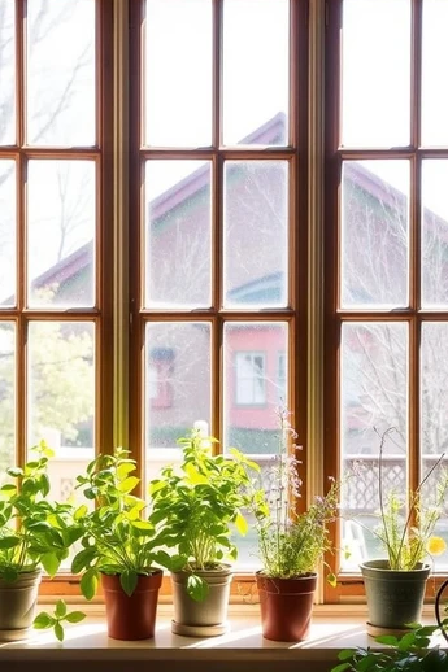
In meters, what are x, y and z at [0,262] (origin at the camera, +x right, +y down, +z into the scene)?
(-0.67, -0.22, 2.82)

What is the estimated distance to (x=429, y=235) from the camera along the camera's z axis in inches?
112

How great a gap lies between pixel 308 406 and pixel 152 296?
57 centimetres

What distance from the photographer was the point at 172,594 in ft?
9.06

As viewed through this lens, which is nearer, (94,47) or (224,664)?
(224,664)

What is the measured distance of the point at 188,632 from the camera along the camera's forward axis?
8.26 ft

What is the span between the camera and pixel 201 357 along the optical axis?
2.80m

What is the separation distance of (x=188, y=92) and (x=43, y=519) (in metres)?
1.33

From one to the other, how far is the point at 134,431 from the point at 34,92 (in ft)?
3.43

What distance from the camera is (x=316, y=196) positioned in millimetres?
2812

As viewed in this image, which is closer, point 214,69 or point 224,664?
point 224,664

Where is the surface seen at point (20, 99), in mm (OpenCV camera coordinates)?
(-600, -693, 2829)

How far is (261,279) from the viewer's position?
112 inches

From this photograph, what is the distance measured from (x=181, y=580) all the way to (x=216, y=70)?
1489 mm

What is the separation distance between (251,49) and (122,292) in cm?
81

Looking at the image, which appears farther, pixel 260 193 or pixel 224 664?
pixel 260 193

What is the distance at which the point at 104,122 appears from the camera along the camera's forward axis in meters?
2.84

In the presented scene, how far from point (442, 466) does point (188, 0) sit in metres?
1.57

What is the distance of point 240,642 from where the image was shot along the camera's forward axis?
97.2 inches

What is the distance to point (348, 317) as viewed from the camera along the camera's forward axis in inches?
110

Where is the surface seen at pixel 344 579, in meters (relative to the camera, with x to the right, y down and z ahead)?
(0.36, 0.73, 2.75)
